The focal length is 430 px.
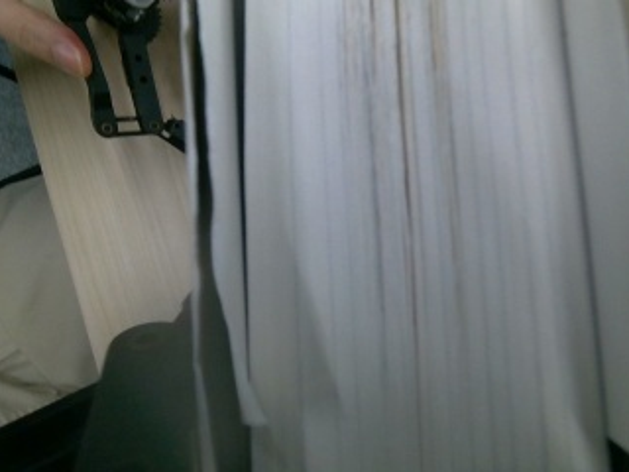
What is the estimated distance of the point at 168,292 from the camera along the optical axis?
26.5 centimetres

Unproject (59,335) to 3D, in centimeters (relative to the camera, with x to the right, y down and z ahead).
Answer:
(-19.9, 7.8, 34.9)

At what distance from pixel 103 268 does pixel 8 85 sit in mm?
952

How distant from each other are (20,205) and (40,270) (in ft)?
0.203

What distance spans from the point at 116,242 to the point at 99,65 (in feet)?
0.348

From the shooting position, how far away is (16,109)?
0.970 meters

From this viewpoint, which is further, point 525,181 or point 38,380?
point 38,380

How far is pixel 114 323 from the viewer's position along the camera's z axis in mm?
267

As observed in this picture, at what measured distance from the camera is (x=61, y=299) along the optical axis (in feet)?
1.134

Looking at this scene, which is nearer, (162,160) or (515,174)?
(515,174)

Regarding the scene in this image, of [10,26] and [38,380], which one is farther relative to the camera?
[38,380]

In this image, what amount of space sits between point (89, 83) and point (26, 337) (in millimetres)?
224

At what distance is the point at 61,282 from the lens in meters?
0.345

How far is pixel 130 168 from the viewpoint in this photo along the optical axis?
11.00 inches

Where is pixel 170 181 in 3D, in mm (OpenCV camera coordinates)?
(-90, -34, 274)

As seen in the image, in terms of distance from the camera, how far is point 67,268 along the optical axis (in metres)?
0.345

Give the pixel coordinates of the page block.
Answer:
[425, 197]

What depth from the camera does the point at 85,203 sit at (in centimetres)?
28.1
